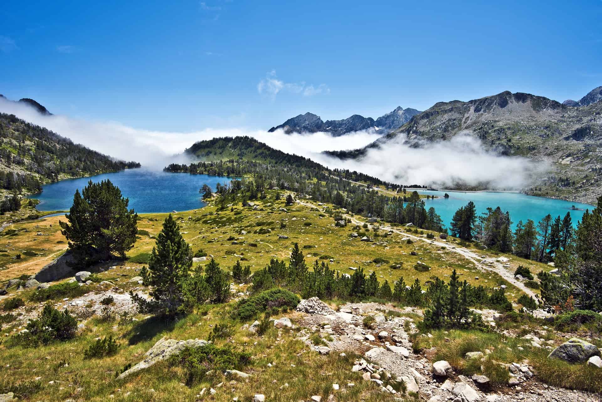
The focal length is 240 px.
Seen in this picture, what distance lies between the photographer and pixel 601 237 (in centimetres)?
1962

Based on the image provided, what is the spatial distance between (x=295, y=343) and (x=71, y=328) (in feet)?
52.5

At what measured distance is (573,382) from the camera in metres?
8.94

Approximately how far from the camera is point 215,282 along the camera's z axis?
22766mm

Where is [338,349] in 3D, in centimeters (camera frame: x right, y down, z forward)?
(216, 847, 1383)

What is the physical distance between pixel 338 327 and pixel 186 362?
9.61 metres

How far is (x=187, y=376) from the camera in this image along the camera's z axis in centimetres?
1111

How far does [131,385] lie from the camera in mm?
10633

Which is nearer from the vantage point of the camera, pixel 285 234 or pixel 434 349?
pixel 434 349

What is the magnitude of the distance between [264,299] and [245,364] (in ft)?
25.3

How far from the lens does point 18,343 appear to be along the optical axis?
1548cm

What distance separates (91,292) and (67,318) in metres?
11.4

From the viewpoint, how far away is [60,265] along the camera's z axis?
33.2m

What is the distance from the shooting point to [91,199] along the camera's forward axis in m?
37.0

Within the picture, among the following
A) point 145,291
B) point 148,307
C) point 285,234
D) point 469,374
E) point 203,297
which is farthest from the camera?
point 285,234

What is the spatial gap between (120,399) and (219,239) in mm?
64924

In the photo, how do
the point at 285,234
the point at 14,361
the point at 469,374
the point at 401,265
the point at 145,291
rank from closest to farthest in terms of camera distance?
the point at 469,374, the point at 14,361, the point at 145,291, the point at 401,265, the point at 285,234

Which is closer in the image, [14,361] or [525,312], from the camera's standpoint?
[14,361]

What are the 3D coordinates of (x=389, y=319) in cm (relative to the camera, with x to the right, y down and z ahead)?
(681, 908, 1850)

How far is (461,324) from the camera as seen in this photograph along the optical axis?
1573 cm

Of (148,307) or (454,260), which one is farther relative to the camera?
(454,260)

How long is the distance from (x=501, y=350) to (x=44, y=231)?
11226 cm

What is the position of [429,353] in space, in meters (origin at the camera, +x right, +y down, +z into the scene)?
(6.88, 8.12, 12.91)
